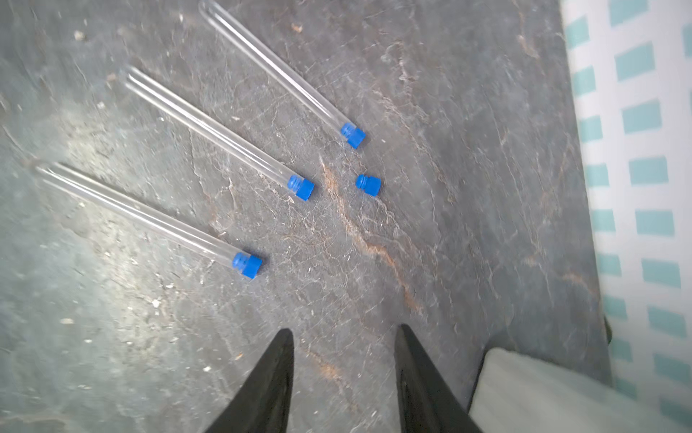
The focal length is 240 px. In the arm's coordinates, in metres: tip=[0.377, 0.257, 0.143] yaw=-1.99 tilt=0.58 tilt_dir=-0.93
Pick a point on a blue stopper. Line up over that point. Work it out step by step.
Blue stopper: pixel (368, 184)
Going straight down, the gripper lands at: (298, 275)
Error right in the image ≈ 0.062 m
Error up in the image ≈ 0.078 m
Image right, in the arm's axes = (cos(yaw), sin(yaw)) = (cos(-1.99), sin(-1.99)) = (-0.407, -0.913)
Image up, in the arm's axes = (-sin(yaw), cos(yaw)) = (0.913, -0.407)
Move = error right * image right + error up * image up = 0.062 * (-0.407, -0.913) + 0.078 * (0.913, -0.407) = (0.046, -0.088) m
Goal = tip + move = (0.377, 0.257) + (0.046, -0.088) = (0.423, 0.169) m
Length of the move = sqrt(0.046^2 + (-0.088)^2) = 0.099 m
Lined up before moving (within 0.02 m)? 0.099 >= 0.02, so no
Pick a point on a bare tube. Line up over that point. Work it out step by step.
Bare tube: pixel (142, 84)
Going straight down, the gripper lands at: (298, 275)
Error right in the image ≈ -0.121 m
Error up in the image ≈ 0.142 m
Image right, in the arm's axes = (cos(yaw), sin(yaw)) = (cos(-1.99), sin(-1.99)) = (-0.407, -0.913)
Image up, in the arm's axes = (-sin(yaw), cos(yaw)) = (0.913, -0.407)
Move = error right * image right + error up * image up = -0.121 * (-0.407, -0.913) + 0.142 * (0.913, -0.407) = (0.179, 0.053) m
Goal = tip + move = (0.377, 0.257) + (0.179, 0.053) = (0.556, 0.310) m
Length of the move = sqrt(0.179^2 + 0.053^2) = 0.187 m
Lined up before moving (within 0.02 m)? 0.187 >= 0.02, so no
